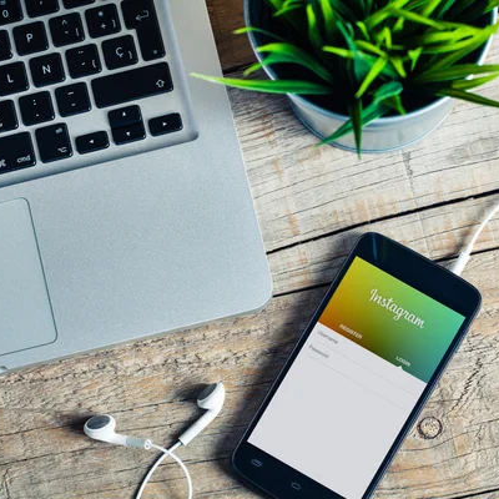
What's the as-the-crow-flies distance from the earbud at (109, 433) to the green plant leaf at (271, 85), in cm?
Somewhere around 21.6 centimetres.

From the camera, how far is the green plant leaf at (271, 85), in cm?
The camera is 50.8 centimetres from the green plant leaf at (271, 85).

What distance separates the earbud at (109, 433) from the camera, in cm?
That's 61.0 centimetres.

